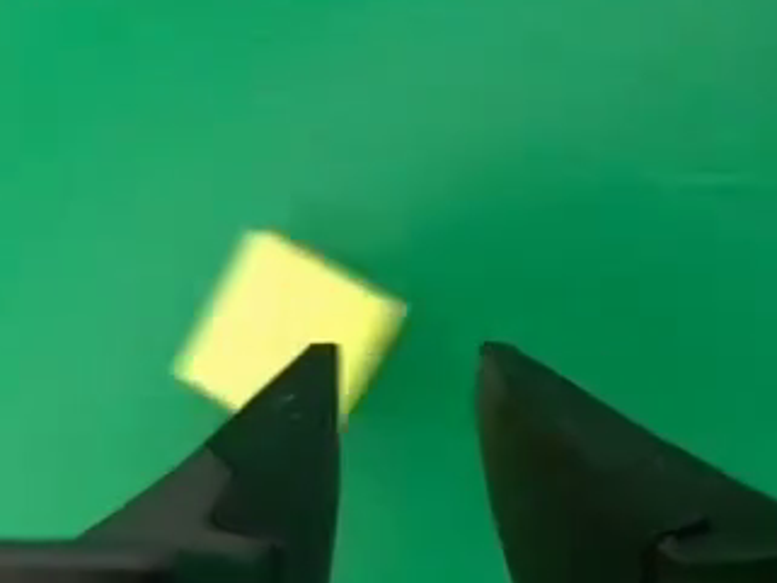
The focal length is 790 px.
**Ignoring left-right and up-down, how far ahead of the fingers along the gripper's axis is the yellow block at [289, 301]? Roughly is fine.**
2 cm

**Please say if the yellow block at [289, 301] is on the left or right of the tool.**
left

